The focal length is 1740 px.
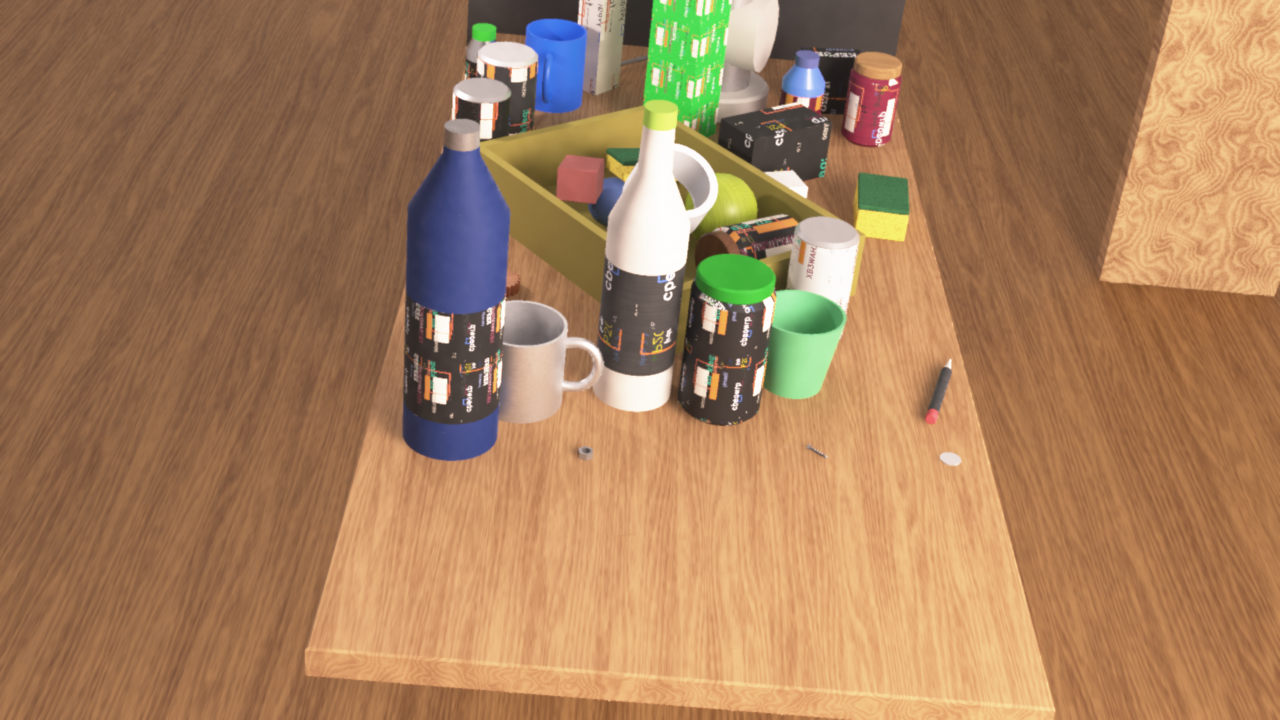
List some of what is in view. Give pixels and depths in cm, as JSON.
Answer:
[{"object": "jar", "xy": [872, 99], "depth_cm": 221.1}, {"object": "bottle", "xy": [644, 274], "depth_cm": 159.7}]

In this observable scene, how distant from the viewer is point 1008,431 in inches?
120.29

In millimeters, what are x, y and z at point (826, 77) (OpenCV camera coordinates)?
(247, -374, 2303)

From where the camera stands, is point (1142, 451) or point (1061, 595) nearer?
point (1061, 595)

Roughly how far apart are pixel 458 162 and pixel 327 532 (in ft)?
4.276

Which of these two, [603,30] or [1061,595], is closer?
[603,30]

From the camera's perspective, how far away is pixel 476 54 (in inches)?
87.24

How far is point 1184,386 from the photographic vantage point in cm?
324.2

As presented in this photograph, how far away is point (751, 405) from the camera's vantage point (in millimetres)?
1664

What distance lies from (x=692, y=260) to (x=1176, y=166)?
181.0 centimetres

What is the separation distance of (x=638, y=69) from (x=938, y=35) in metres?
2.478

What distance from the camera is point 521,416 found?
1.637 metres

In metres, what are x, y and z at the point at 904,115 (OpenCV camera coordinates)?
(0.640, -0.591, 4.211)

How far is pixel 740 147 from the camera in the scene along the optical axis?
82.14 inches

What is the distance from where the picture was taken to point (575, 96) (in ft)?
7.406

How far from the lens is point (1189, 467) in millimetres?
3010

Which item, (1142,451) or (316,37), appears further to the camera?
(316,37)

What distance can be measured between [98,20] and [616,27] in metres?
2.390
